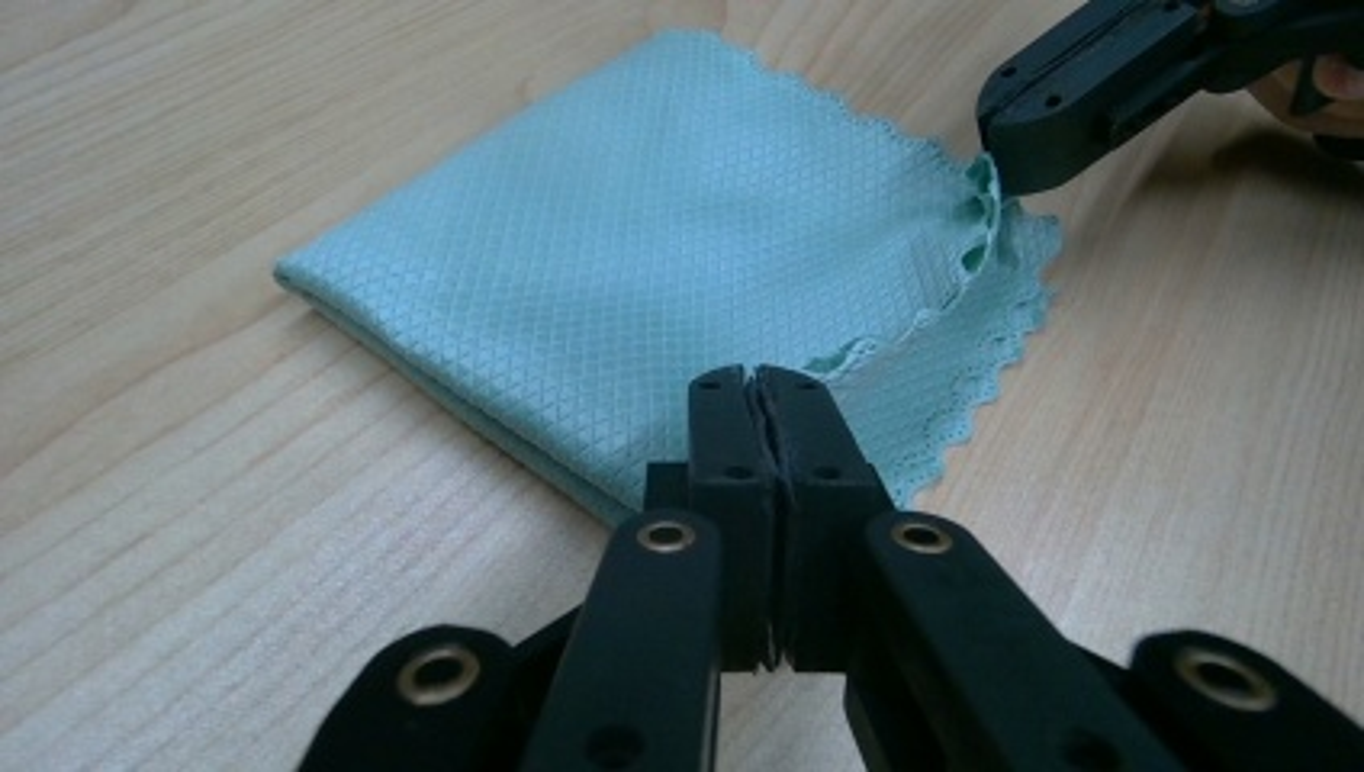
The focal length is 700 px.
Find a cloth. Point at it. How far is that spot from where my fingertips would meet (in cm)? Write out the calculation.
Where the fingertips would meet: pixel (741, 433), depth ≈ 11.4 cm
Cloth: pixel (693, 223), depth ≈ 16.3 cm
Forward = object depth - fingertip depth = 16.3 - 11.4 = 4.9 cm
Right of the fingertips ≈ -0.7 cm
Down from the fingertips ≈ -4.6 cm
Distance = √(forward² + right² + down²) = √(4.9² + (-0.7)² + (-4.6)²) = 6.8 cm
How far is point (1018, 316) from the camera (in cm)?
16.5
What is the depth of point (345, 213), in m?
0.157
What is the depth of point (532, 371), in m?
0.114
